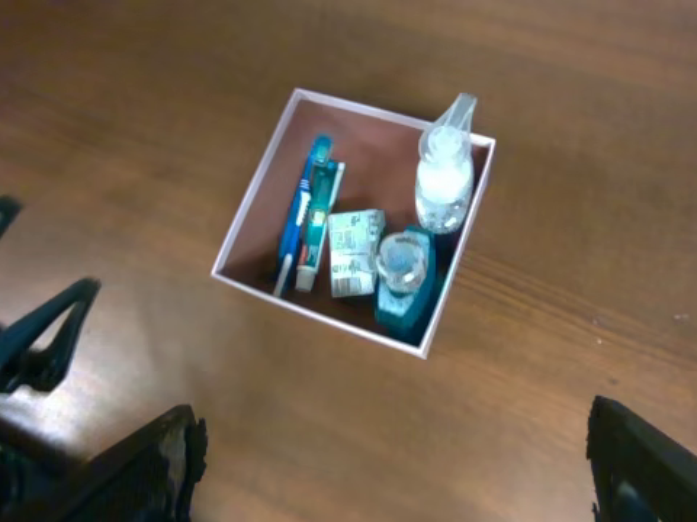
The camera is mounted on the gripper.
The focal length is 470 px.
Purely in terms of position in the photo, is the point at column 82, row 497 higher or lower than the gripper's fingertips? lower
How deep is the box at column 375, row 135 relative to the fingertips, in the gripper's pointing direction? 15.9 in
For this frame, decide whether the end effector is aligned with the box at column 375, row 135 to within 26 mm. yes
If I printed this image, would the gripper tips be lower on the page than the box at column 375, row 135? yes
